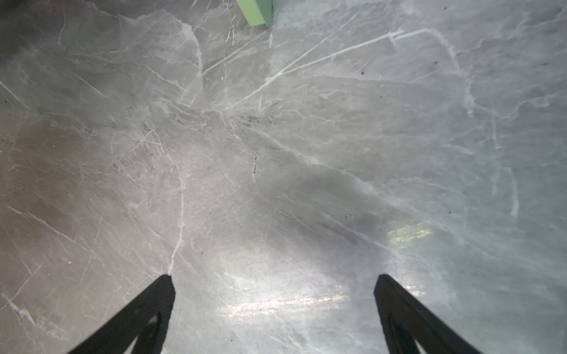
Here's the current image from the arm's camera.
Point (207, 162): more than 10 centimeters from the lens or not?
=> yes
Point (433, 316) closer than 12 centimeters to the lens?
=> yes
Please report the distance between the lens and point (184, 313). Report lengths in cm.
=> roughly 17.1 centimeters
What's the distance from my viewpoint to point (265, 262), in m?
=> roughly 0.153 meters
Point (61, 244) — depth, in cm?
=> roughly 21.5 centimeters
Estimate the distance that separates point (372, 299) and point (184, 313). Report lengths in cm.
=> roughly 15.2 centimeters
